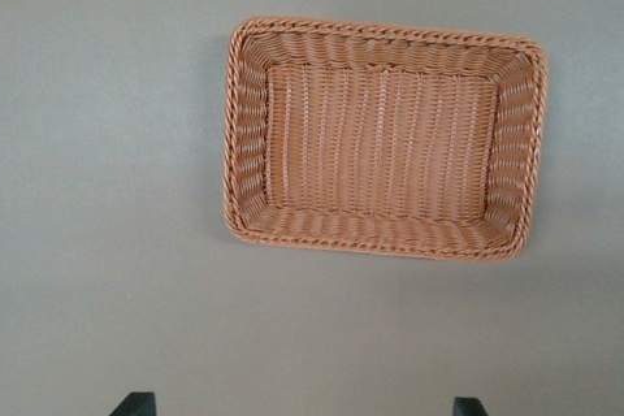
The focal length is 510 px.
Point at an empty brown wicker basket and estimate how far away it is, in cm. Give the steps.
Pixel: (385, 31)
Edges: (225, 126), (539, 152)
Size in the image = √((539 - 225)² + (152 - 126)²) = 315 px
Real size ≈ 34.4 cm
Depth = focal length × real size / size in the image = 510 × 34.4 / 315 = 55.7 cm
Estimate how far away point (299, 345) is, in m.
0.652
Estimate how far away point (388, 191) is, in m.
0.618
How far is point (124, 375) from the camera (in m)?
0.661
